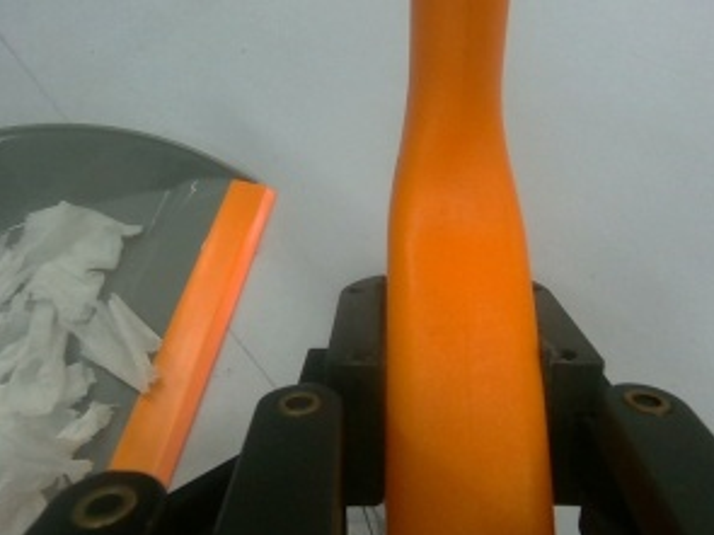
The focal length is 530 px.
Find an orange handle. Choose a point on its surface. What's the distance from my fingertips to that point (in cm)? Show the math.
Where the fingertips would meet: at (435, 320), depth ≈ 11.2 cm
Orange handle: at (470, 526), depth ≈ 6.8 cm
Forward = object depth - fingertip depth = 6.8 - 11.2 = -4.4 cm
Right of the fingertips ≈ 0.1 cm
Down from the fingertips ≈ 2.4 cm
Total distance = √(forward² + right² + down²) = √((-4.4)² + 0.1² + 2.4²) = 5.0 cm
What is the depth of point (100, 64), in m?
0.251
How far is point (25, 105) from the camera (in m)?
0.245
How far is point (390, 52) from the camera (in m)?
0.228
